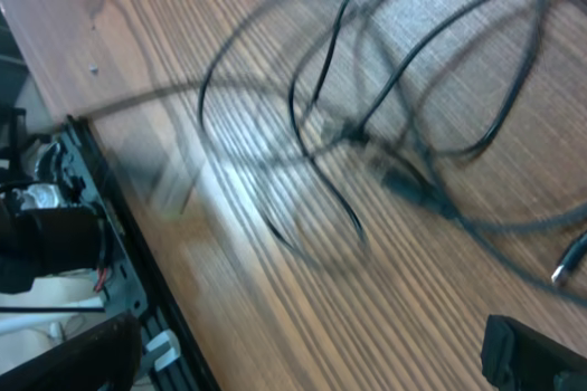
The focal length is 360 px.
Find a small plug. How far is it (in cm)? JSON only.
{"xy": [578, 249], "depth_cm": 18.3}
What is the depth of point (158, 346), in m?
0.32
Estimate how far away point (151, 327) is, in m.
0.34
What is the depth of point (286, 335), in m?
0.28
